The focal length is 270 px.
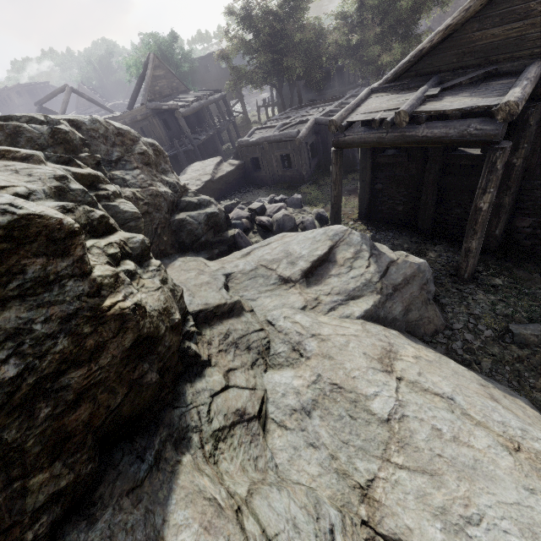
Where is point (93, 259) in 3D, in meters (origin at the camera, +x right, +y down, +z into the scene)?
(-2.20, -0.13, 3.36)

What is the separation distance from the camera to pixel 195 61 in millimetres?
37594

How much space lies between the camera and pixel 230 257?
8.99 m

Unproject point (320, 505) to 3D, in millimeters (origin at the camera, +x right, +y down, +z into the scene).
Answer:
(626, 2929, 3365)

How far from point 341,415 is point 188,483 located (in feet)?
7.94

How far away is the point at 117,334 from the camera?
2.85 metres

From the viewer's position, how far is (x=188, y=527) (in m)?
2.75

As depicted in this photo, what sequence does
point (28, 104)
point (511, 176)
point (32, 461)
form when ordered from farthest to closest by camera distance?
point (28, 104), point (511, 176), point (32, 461)

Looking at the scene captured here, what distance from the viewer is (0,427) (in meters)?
2.13

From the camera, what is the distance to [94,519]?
8.87 feet

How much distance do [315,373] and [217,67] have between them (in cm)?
4596

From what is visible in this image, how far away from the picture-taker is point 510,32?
6.64 m

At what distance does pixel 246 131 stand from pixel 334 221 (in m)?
31.5

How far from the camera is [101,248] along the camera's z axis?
12.2 feet

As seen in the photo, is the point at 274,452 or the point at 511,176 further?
the point at 511,176

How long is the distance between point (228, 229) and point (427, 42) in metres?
8.76

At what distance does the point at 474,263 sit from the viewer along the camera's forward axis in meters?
7.81

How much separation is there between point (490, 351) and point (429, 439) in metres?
3.88

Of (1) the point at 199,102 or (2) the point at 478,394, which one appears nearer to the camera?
(2) the point at 478,394

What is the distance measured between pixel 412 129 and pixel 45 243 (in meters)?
8.38

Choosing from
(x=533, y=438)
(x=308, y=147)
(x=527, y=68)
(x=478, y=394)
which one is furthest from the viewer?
(x=308, y=147)

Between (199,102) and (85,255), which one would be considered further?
(199,102)

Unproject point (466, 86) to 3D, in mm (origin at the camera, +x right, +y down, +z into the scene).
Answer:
(5310, -4989, 7340)
